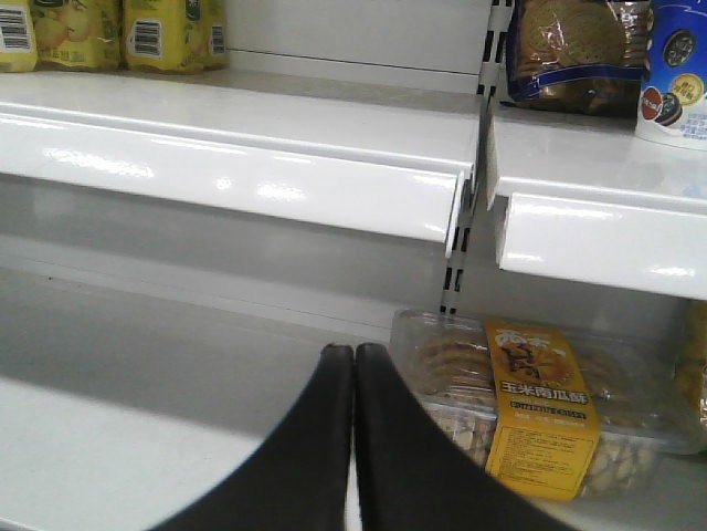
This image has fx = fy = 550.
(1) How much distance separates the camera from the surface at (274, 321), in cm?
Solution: 69.2
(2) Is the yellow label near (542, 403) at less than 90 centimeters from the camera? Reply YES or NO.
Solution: YES
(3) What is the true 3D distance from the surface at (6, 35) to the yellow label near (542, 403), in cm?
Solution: 46.5
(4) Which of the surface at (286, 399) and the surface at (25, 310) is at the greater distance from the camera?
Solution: surface at (25, 310)
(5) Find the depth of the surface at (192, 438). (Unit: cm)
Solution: 49.3
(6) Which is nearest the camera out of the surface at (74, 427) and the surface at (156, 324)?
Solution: surface at (74, 427)
